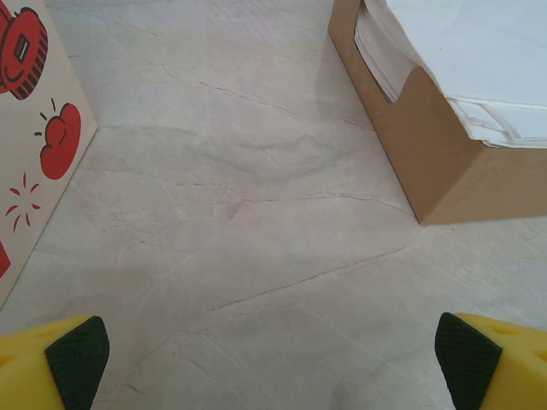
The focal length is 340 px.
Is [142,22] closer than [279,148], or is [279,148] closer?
[279,148]

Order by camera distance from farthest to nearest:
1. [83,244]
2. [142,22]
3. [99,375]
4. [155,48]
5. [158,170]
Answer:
1. [142,22]
2. [155,48]
3. [158,170]
4. [83,244]
5. [99,375]

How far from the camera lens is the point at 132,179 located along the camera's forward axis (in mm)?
180

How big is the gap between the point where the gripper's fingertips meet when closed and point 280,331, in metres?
0.05

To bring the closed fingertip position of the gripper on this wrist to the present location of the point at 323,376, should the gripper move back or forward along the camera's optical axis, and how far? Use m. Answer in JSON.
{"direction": "forward", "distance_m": 0.039}

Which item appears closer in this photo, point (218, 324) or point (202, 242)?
point (218, 324)

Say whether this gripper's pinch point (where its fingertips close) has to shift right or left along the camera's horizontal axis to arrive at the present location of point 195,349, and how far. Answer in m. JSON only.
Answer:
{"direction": "left", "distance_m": 0.030}

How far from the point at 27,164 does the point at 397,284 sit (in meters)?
0.17

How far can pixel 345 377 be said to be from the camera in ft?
0.43

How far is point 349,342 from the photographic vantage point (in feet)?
0.46

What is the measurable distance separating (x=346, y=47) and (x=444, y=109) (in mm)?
130

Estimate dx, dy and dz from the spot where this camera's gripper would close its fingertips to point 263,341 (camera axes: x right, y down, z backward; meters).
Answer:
(-0.003, 0.020, -0.045)

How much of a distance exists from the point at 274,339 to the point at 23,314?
103 mm

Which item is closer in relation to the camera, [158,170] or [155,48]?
[158,170]

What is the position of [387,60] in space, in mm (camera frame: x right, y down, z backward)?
(67, -82, -187)

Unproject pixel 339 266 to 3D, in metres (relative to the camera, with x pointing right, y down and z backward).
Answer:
(0.034, 0.029, -0.160)

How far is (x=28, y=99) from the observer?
0.456ft

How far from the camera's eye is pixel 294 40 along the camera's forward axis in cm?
27.8

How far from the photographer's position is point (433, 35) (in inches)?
6.66

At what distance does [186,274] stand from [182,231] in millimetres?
23

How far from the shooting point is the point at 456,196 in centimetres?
15.8

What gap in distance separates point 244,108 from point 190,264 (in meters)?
0.12

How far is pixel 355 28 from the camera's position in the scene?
0.23 metres

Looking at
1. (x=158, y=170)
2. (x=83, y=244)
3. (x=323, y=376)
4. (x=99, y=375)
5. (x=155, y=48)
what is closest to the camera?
(x=99, y=375)

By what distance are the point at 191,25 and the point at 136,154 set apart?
0.497 feet

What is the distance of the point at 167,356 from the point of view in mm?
131

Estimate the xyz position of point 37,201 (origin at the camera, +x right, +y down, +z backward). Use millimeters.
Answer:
(-105, -2, -151)
